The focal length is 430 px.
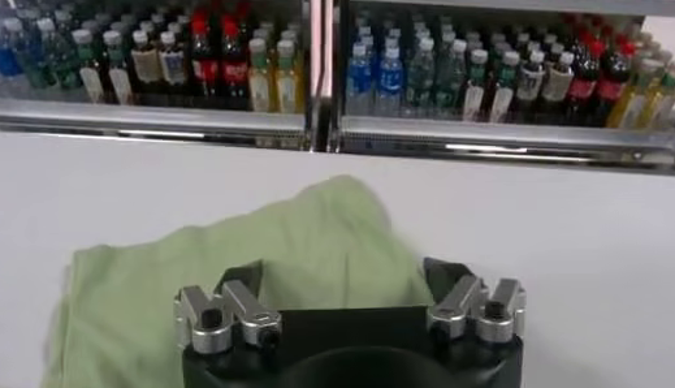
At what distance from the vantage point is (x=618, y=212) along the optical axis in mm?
260

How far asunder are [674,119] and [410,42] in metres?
0.759

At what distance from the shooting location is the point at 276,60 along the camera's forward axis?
1118 millimetres

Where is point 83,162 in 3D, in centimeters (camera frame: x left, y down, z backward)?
(15.8, -2.0, -27.1)

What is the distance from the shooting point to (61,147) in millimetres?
282

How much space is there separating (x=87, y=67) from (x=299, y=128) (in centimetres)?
57.6

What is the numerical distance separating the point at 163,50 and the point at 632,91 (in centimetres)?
120.5

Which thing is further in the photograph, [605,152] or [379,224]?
[605,152]

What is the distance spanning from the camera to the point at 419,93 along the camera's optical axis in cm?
111.8

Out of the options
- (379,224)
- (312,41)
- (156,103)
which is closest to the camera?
(379,224)

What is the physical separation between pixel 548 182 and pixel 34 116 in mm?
1204

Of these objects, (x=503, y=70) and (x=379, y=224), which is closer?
(x=379, y=224)

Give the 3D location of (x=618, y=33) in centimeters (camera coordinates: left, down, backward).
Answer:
(-74.6, -42.6, -111.4)

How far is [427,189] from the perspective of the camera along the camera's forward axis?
0.871ft

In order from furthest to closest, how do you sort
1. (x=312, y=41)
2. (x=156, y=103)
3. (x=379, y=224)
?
(x=156, y=103)
(x=312, y=41)
(x=379, y=224)

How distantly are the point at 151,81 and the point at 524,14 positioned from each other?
3.445 feet

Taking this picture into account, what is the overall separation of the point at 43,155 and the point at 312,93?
791 mm

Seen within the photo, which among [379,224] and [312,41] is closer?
[379,224]

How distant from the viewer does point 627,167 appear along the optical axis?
1.096m

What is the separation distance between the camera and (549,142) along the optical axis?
1062mm

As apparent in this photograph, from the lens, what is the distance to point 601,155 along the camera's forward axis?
1.087 metres

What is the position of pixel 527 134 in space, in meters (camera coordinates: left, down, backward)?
(-0.481, -0.150, -1.070)

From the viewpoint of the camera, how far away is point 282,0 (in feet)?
3.960
